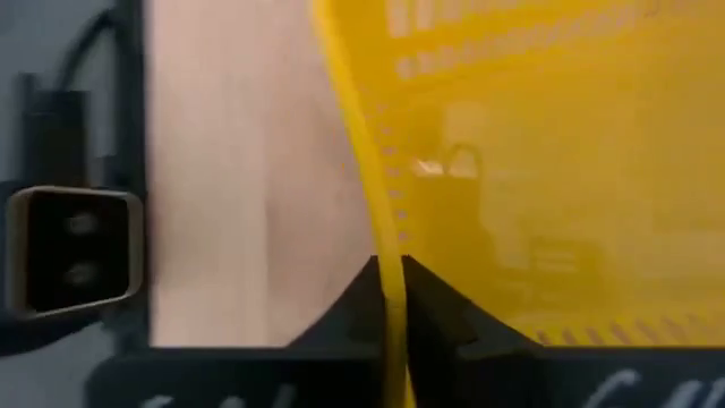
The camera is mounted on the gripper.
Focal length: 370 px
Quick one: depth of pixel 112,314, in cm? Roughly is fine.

16 cm

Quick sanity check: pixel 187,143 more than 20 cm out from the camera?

nope

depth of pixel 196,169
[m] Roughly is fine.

0.15 m

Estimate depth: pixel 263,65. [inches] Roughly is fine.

6 in

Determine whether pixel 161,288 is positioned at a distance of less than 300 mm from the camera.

yep

